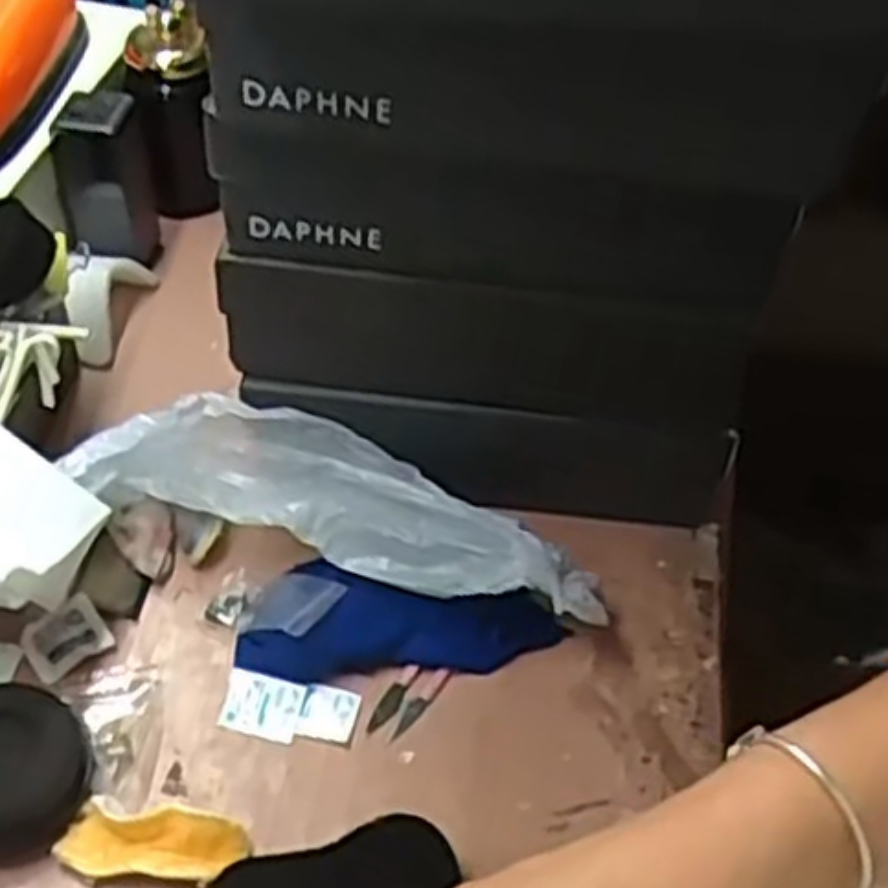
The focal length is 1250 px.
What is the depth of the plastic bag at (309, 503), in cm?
74.2
